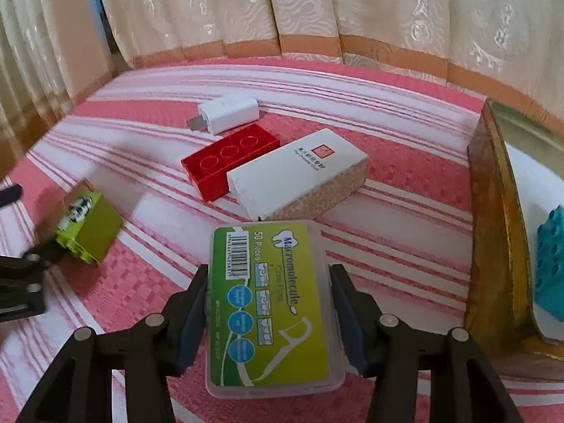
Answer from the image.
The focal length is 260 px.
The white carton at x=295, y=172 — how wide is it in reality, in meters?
About 0.048 meters
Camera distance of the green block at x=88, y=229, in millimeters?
About 135 millimeters
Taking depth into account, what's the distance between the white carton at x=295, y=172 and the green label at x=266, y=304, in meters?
About 0.076 meters
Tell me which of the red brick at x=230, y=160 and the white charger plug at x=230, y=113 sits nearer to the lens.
The red brick
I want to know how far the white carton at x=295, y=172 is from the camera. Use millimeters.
About 142 millimeters
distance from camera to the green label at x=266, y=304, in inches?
About 3.7 inches
